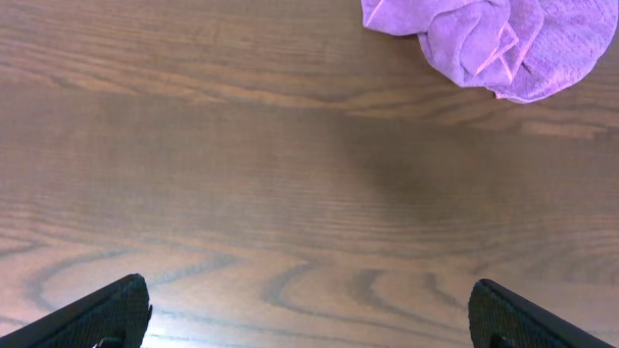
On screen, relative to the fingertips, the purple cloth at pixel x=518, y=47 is higher.
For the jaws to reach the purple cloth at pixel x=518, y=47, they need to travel 25.6 centimeters right, 5.5 centimeters up and 36.2 centimeters forward.
